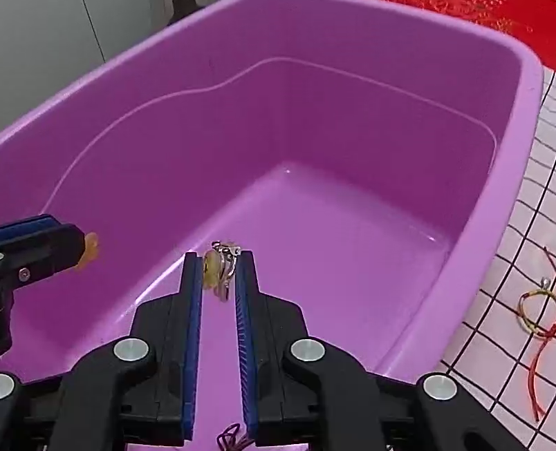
Of pixel (308, 202) and pixel (125, 111), the lower depth value goes to pixel (125, 111).
Of pixel (72, 264) and pixel (481, 170), the one in front from the camera's view is pixel (72, 264).
The distance from pixel (72, 264) to pixel (415, 62) is 26 cm.
